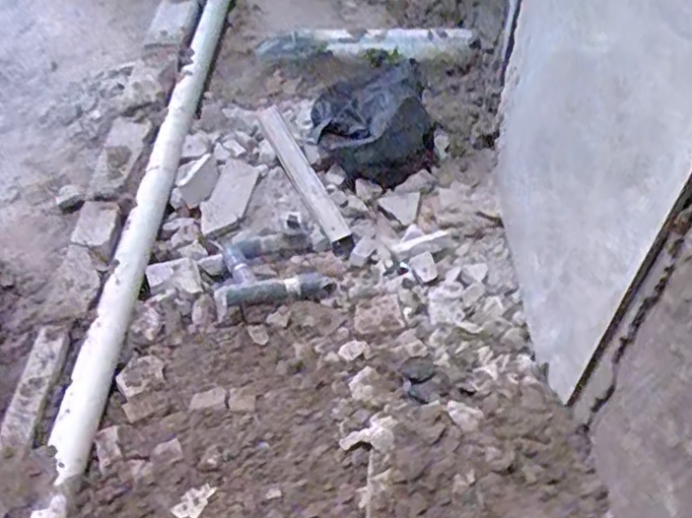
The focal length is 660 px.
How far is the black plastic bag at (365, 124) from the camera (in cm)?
110.5
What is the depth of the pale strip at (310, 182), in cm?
115.6
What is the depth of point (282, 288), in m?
0.920
